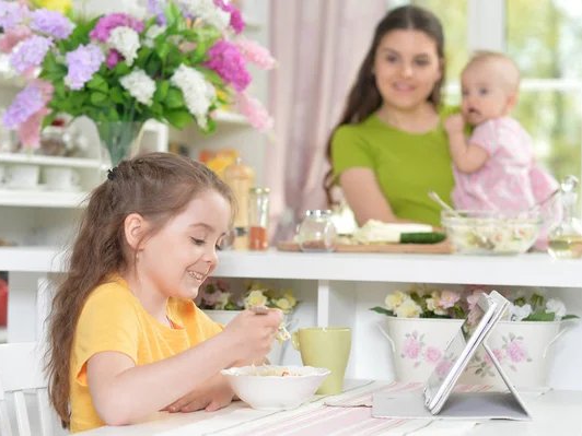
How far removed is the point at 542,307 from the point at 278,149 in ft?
8.44

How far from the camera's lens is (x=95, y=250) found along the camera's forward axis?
1525 mm

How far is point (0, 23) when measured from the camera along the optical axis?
7.28ft

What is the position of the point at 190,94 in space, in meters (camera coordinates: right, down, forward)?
(-0.21, -0.26, 2.15)

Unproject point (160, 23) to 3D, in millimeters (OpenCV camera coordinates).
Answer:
(-287, -428, 2235)

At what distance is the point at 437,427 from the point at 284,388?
0.22m

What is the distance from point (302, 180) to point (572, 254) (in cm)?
237

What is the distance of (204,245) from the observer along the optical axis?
150 centimetres

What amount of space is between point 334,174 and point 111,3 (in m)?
1.03

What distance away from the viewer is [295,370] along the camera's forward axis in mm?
1480

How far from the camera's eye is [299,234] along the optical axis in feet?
6.81

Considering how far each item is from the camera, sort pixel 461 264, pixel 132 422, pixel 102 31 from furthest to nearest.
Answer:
1. pixel 102 31
2. pixel 461 264
3. pixel 132 422

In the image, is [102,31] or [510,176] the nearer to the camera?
[102,31]

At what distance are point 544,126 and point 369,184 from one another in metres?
1.18

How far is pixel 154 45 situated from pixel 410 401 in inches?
41.6

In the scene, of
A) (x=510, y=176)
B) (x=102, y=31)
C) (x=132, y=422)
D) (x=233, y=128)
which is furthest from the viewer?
(x=233, y=128)

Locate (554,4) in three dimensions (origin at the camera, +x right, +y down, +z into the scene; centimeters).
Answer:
(106, -86, 406)

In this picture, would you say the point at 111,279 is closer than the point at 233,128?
Yes

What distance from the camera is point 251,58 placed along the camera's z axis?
235cm

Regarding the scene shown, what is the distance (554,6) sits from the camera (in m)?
4.07

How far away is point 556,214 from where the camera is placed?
10.3 feet

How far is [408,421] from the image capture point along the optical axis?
1336 millimetres

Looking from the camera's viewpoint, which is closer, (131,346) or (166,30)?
(131,346)
